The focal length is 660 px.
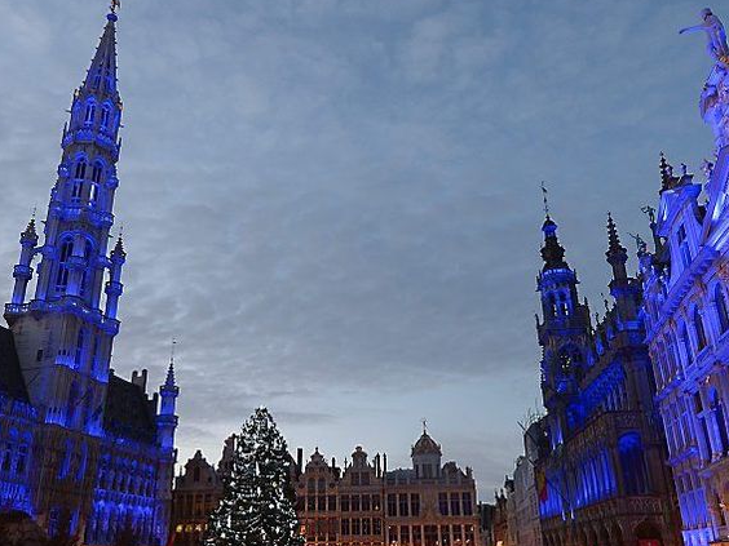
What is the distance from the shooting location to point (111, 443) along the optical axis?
70.9 metres

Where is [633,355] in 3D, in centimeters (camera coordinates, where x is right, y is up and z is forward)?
(1774, -552, 4451)

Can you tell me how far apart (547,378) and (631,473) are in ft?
83.4

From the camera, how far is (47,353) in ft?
215

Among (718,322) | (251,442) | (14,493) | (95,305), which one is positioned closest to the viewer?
(718,322)

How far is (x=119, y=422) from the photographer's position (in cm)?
7753

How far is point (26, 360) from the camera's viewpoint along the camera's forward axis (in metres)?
66.2

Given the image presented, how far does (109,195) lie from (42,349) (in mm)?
20318

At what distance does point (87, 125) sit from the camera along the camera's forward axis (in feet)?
252

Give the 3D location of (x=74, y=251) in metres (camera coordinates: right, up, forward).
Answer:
(-31.33, 2.33, 70.08)

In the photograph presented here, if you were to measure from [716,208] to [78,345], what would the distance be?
195 ft

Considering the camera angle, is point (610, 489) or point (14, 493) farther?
point (14, 493)

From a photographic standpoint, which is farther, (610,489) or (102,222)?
(102,222)

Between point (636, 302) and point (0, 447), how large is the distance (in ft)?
175

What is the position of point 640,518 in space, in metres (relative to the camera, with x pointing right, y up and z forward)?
(16.92, -15.16, 41.15)

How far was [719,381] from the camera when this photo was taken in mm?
31346

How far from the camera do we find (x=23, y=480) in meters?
57.9

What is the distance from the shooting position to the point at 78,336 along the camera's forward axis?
222 ft

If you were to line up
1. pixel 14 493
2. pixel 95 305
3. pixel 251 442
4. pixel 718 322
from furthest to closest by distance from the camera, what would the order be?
pixel 95 305 → pixel 14 493 → pixel 251 442 → pixel 718 322

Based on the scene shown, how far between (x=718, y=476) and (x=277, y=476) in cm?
2480

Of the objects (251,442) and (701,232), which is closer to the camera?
(701,232)

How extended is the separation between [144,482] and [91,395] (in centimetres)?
1487

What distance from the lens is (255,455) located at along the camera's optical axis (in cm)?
4252
